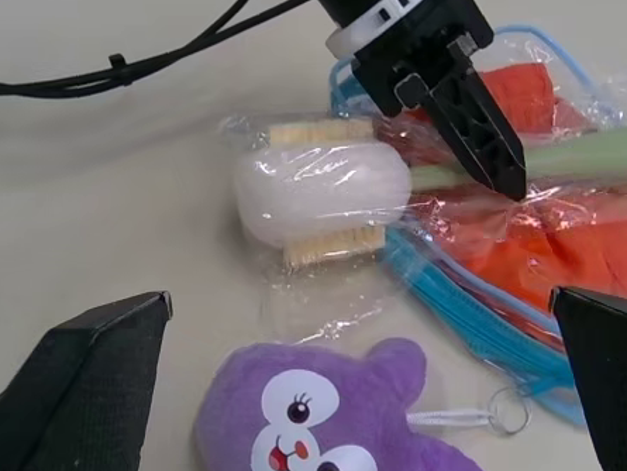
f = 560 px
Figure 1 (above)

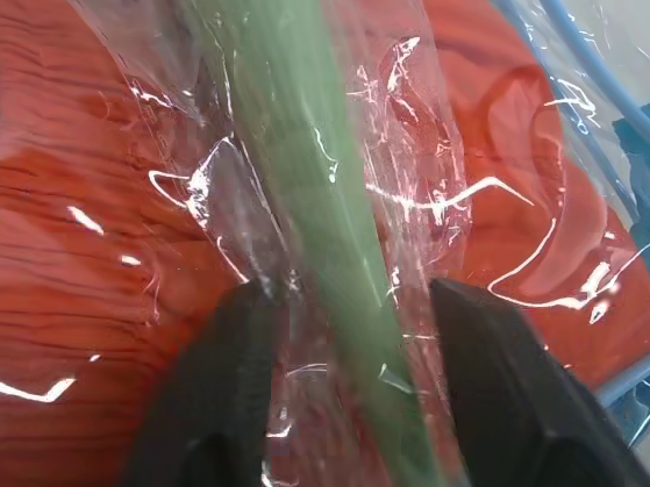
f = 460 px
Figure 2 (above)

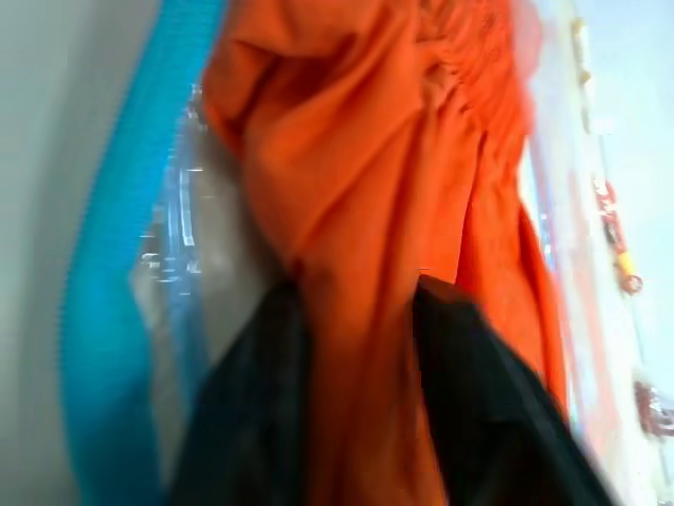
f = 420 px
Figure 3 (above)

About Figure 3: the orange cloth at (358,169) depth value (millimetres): 87
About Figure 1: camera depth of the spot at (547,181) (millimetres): 285
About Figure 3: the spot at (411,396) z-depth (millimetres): 81
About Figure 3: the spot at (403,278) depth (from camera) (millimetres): 85
